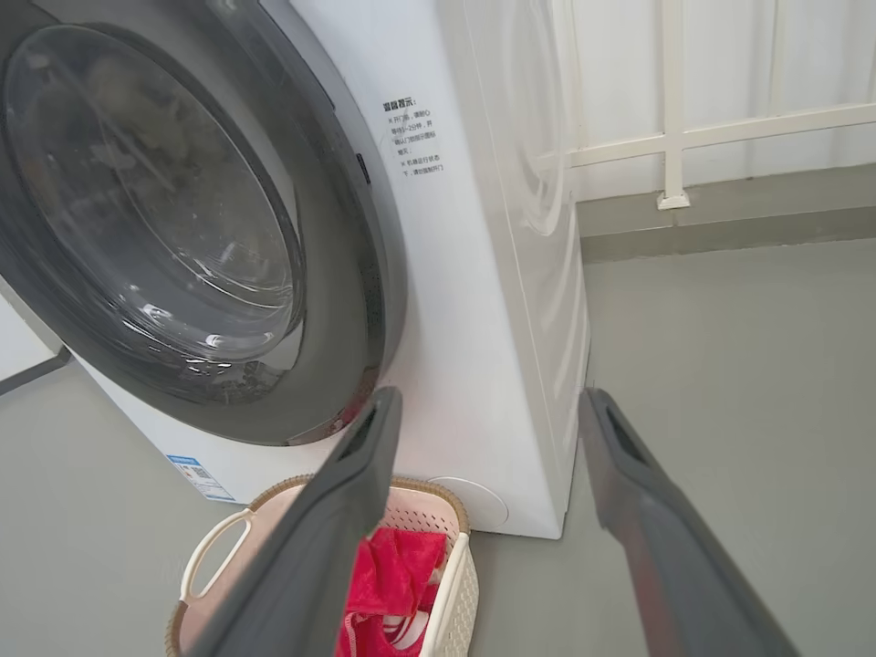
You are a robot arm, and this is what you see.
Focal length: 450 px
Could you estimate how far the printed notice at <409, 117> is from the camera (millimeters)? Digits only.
283
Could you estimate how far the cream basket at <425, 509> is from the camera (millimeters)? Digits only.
497
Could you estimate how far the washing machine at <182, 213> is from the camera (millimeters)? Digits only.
432
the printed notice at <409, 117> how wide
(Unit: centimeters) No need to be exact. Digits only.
3
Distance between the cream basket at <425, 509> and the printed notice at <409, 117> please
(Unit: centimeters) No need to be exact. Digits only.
40
